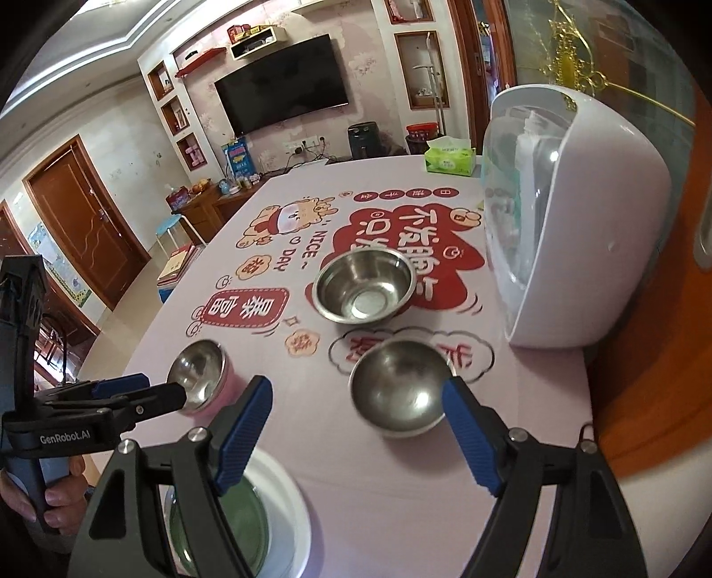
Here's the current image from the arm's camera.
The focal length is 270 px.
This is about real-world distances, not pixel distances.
(1) What is the direct line distance between the spot at [136, 335] and the spot at [277, 174]?
Solution: 191.8 centimetres
(2) What is the direct line distance between the spot at [146, 255] and the spot at [333, 262]?
Solution: 361.0 centimetres
(3) What is the direct line distance between the spot at [224, 475] and the spot at [448, 286]?
Solution: 39.5 centimetres
(4) The spot at [333, 262] or the spot at [224, 475], farther from camera?
Solution: The spot at [333, 262]
(5) Depth to the spot at [277, 174], please.
Solution: 212.3 centimetres
(6) For this photo, is the spot at [146, 255] or the spot at [282, 348] closer to the camera?
Solution: The spot at [282, 348]
